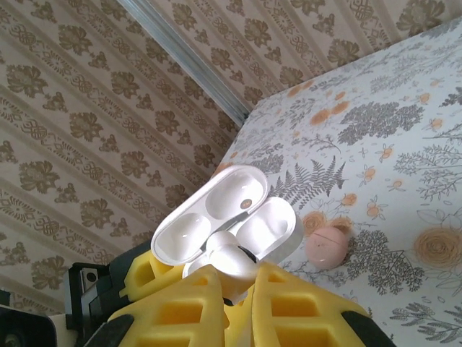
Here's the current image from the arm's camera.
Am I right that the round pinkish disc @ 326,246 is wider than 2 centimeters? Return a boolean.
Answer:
true
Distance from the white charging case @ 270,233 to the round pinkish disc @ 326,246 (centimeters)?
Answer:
around 21.5 centimeters
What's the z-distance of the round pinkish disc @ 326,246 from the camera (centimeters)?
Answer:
around 31.0 centimeters
